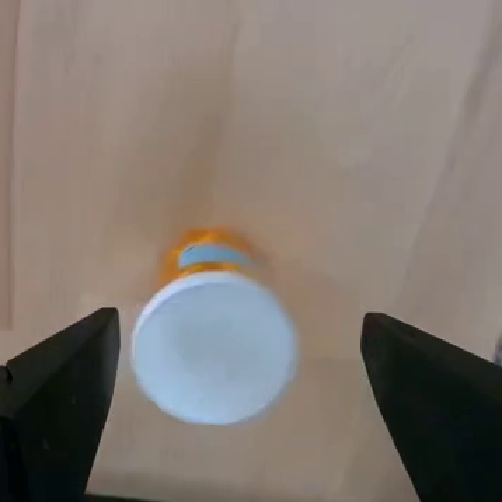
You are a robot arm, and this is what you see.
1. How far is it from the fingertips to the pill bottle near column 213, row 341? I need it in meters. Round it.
0.02m.
